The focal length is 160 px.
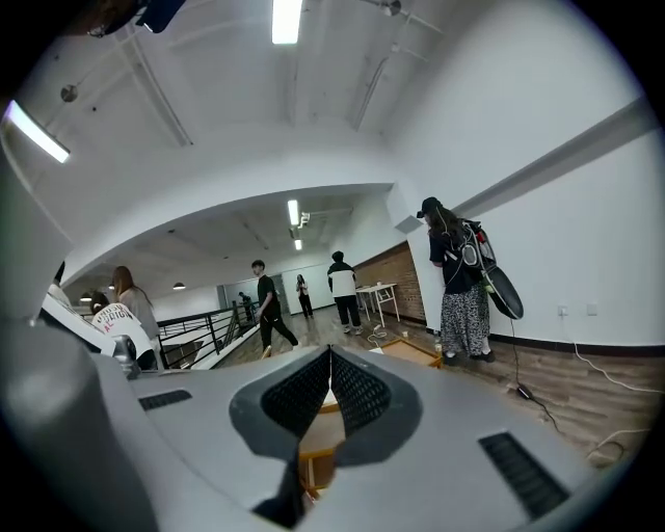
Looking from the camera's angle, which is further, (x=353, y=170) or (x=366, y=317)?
(x=366, y=317)

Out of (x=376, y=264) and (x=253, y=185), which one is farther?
(x=376, y=264)

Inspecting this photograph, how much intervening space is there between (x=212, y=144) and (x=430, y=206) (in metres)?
2.686

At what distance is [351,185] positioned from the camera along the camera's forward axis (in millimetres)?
1760

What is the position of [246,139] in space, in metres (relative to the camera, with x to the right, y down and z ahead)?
(-1.093, -1.687, 1.531)

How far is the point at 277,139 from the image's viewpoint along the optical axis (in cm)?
160.7

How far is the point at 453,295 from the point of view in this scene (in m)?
1.101

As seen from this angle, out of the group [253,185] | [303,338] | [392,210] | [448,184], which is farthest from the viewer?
[303,338]

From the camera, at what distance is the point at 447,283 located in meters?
1.156

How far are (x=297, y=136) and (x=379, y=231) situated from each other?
2.119m

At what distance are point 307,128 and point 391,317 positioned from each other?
367.5cm

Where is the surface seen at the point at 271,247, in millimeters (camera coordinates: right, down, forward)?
(-2471, -937, 6208)

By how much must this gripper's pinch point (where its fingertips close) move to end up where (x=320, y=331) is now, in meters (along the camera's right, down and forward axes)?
(-0.251, 1.368, 3.384)

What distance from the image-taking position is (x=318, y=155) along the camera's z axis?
1686 mm

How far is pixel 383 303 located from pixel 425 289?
5.291 ft

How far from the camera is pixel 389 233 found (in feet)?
8.730

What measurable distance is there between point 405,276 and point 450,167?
5.963 feet

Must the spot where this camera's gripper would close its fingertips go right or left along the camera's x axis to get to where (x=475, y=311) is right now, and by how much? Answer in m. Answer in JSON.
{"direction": "right", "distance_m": 1.109}

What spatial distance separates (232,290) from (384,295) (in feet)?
19.337

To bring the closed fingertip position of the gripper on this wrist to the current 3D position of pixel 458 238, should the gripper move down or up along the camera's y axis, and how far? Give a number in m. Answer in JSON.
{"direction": "up", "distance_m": 0.300}

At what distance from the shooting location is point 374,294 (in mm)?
3802

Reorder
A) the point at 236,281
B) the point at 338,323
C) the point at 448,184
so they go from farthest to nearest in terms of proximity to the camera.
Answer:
the point at 236,281
the point at 338,323
the point at 448,184

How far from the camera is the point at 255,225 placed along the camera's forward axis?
430.4 centimetres

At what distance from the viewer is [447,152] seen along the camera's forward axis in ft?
3.740

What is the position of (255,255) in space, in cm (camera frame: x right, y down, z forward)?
(-312.2, -63.1, 602.3)

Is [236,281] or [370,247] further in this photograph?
[236,281]

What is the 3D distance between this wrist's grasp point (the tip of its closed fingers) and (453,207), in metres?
1.876
